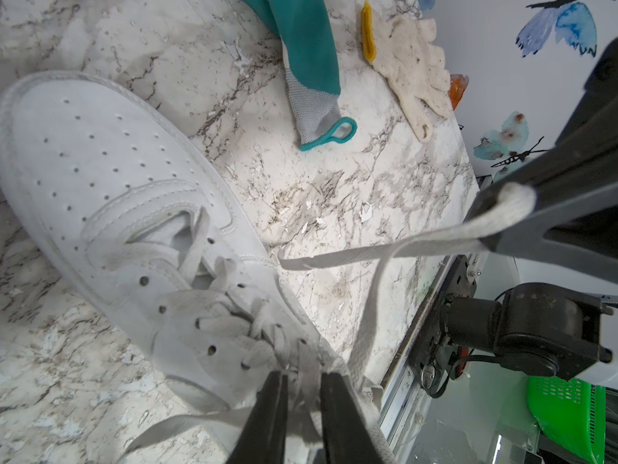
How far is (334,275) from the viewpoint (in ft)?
0.870

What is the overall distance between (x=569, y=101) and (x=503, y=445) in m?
0.576

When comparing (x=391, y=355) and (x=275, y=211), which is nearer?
(x=275, y=211)

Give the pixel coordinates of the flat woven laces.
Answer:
(411, 245)

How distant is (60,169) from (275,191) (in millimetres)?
145

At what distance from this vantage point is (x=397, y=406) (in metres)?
0.310

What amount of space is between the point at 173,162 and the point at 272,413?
0.114 m

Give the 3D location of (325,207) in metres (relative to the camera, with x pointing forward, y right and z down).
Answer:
(0.263, 0.016, -0.022)

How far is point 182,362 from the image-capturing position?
10.7 cm

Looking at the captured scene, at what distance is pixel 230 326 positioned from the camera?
0.107 meters

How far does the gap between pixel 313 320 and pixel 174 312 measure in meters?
0.162

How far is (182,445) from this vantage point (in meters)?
0.172

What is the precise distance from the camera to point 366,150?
30.8 centimetres

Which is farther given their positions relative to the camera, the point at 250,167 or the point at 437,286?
the point at 437,286

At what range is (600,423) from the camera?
1.720ft

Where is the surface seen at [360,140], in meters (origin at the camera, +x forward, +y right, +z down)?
(0.301, 0.059, -0.098)

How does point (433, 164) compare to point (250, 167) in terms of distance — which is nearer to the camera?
point (250, 167)

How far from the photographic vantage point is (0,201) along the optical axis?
129mm
